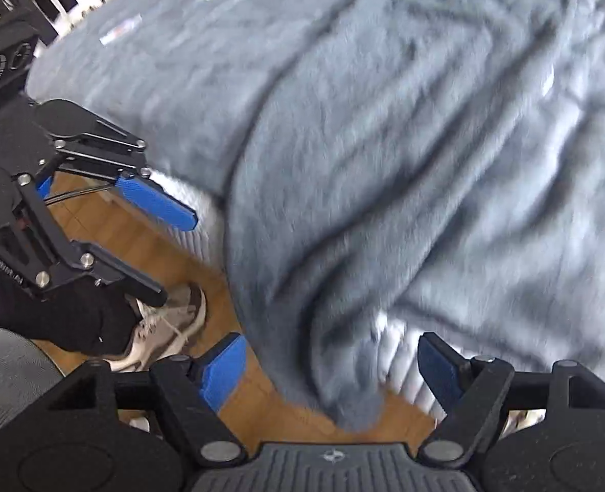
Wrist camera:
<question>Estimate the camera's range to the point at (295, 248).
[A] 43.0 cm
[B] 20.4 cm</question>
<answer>[B] 20.4 cm</answer>
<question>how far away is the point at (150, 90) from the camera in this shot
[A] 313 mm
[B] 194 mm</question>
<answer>[A] 313 mm</answer>
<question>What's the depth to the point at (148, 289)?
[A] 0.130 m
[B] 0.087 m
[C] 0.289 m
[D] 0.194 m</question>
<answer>[D] 0.194 m</answer>
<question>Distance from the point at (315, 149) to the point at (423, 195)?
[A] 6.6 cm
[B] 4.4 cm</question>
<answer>[A] 6.6 cm</answer>
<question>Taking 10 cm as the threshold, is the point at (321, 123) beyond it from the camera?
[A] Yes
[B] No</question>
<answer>[A] Yes</answer>
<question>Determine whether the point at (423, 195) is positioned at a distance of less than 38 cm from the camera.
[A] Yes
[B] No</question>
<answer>[A] Yes</answer>
